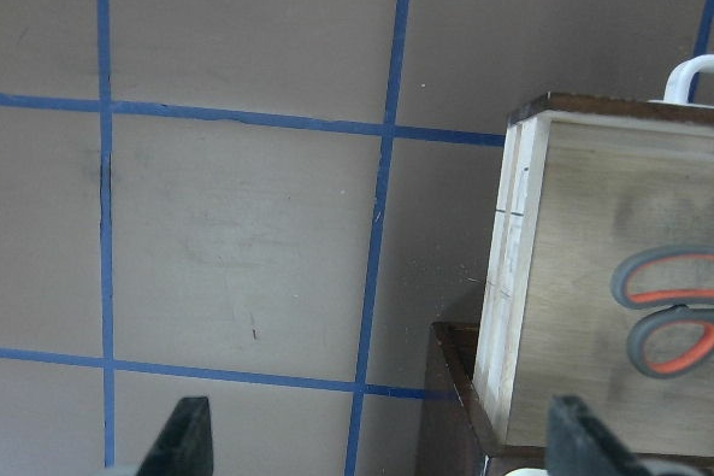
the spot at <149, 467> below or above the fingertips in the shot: below
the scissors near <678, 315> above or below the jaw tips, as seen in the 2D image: above
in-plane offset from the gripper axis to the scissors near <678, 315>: 21.0 centimetres right; 3.8 centimetres down
